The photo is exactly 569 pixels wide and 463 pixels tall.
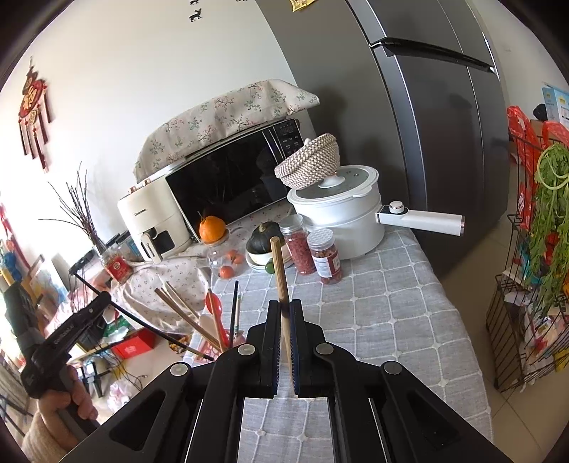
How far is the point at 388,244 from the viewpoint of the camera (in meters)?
0.520

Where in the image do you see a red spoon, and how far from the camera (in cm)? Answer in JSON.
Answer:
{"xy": [213, 306], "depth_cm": 34.4}

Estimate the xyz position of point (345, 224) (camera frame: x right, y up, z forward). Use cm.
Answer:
(13.0, 5.7, 46.4)

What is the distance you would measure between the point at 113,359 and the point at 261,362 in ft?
4.623

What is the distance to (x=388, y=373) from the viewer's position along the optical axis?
6.2 centimetres

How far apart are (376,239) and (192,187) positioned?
1.785ft

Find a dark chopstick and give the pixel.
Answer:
[234,306]

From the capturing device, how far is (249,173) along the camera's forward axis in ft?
2.129

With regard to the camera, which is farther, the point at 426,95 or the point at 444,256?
the point at 444,256

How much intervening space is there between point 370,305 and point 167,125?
0.702 m

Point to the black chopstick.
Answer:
(142,322)

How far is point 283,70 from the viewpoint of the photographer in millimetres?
745

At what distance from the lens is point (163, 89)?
642 millimetres

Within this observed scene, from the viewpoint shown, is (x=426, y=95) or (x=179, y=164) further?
(x=179, y=164)

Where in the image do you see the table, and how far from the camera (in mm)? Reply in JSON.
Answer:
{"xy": [373, 313], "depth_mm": 385}

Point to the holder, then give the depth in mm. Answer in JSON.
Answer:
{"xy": [205, 347], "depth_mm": 342}

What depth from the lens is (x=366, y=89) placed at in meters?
0.459

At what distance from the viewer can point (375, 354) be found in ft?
1.042

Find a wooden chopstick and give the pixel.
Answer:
(279, 271)

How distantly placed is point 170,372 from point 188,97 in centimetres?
101.7

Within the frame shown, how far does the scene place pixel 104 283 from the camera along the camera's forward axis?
2.482 feet

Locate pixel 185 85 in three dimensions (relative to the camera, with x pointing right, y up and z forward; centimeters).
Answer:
(-43.2, 70.7, 66.8)
